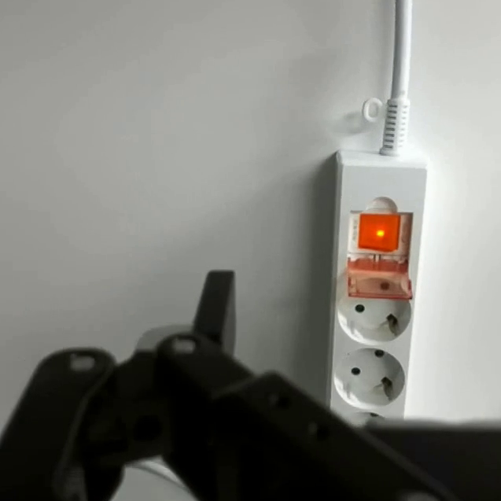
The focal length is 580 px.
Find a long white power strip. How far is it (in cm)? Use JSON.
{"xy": [380, 180], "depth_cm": 30.0}
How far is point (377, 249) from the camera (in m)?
0.315
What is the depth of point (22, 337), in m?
0.390
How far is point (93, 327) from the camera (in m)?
0.384
